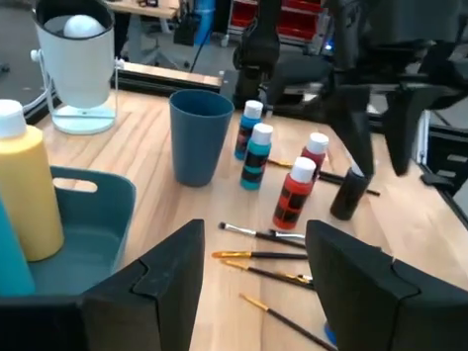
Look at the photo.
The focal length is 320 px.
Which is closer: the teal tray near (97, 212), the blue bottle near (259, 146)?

That's the teal tray.

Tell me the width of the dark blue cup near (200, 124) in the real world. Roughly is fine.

It's about 69 millimetres across.

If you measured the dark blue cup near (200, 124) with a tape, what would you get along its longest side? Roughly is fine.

My estimate is 135 millimetres.

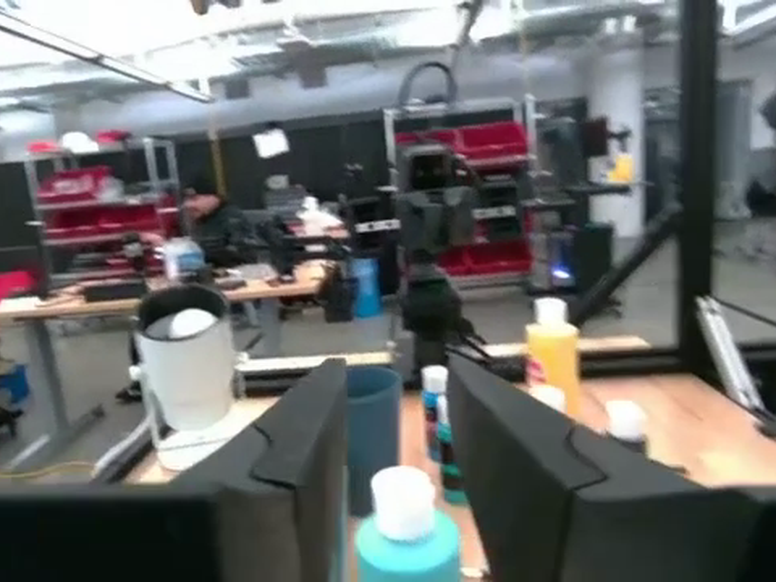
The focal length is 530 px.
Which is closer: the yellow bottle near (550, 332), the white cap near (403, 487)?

That's the white cap.

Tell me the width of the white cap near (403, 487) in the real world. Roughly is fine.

It's about 28 millimetres across.

